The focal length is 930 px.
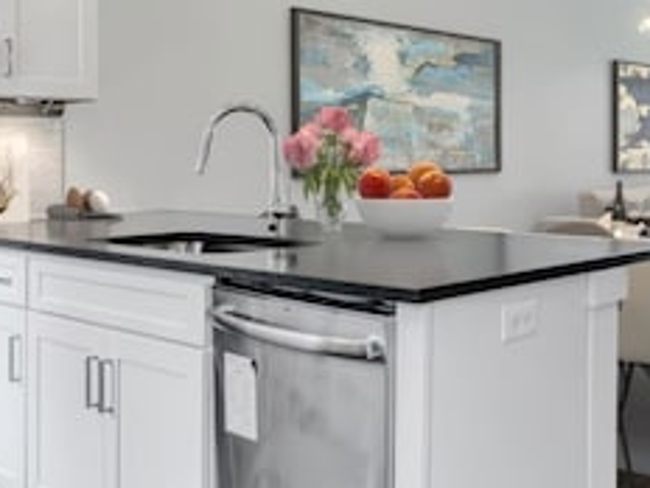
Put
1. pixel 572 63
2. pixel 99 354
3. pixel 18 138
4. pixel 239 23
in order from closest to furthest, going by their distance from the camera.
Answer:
pixel 99 354 < pixel 18 138 < pixel 239 23 < pixel 572 63

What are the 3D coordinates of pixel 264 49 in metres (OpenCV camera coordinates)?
(-0.28, -0.97, 4.65)

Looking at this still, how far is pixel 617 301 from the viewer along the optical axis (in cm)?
229

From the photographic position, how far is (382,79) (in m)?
5.19

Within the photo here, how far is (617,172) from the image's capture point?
23.5 ft

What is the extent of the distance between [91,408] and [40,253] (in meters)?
0.50

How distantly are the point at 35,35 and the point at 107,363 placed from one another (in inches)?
58.3

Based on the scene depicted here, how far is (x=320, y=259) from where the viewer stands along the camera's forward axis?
7.54 ft

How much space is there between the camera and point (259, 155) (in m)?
4.71

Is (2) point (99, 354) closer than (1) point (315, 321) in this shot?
No

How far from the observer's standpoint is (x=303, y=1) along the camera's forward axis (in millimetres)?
4798

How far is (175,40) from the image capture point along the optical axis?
432 cm

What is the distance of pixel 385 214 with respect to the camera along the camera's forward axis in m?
2.85

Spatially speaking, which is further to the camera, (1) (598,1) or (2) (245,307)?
(1) (598,1)

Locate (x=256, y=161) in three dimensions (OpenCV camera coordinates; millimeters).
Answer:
(-314, -415, 4697)

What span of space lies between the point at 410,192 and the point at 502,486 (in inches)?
43.6

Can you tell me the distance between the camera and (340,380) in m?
1.97

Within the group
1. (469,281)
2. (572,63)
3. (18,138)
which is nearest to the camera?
(469,281)

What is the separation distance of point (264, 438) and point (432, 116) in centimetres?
365

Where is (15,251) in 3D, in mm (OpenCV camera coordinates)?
(-894, 6, 3049)

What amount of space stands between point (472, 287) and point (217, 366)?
72 centimetres

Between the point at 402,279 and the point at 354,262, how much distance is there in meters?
0.36
